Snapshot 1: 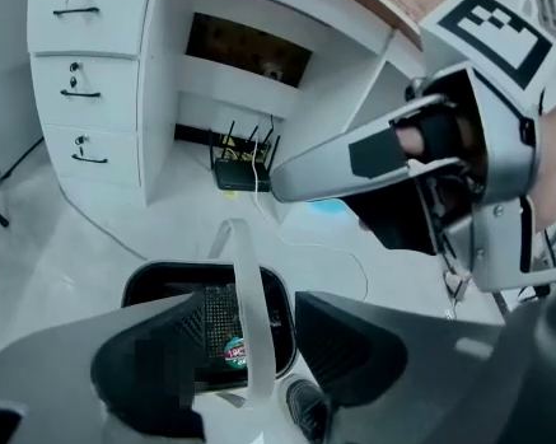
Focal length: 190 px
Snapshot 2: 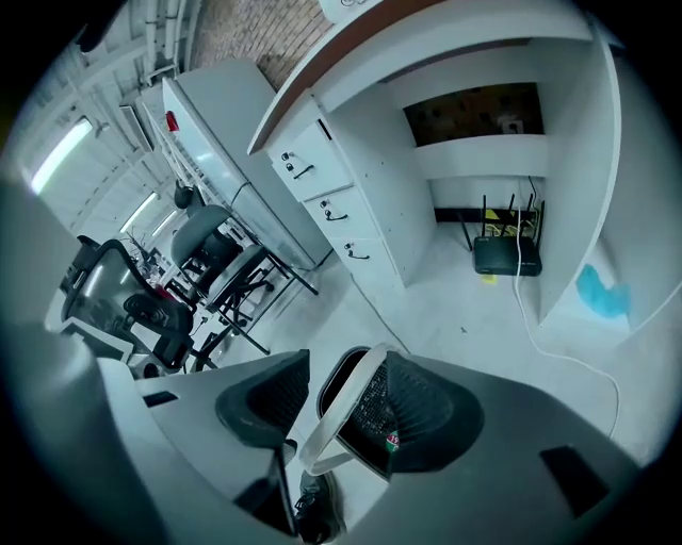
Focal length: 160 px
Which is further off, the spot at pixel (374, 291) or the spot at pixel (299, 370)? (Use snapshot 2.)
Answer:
spot at pixel (374, 291)
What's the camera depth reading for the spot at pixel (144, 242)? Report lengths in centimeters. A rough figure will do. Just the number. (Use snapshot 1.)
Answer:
49
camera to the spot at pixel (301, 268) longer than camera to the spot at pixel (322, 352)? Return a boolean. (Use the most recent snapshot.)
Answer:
True
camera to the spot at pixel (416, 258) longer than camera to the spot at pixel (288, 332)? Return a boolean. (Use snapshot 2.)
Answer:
False
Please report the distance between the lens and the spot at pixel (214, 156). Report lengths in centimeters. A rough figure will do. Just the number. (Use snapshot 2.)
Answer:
57
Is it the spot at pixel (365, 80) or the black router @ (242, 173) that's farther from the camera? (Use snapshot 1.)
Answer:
black router @ (242, 173)
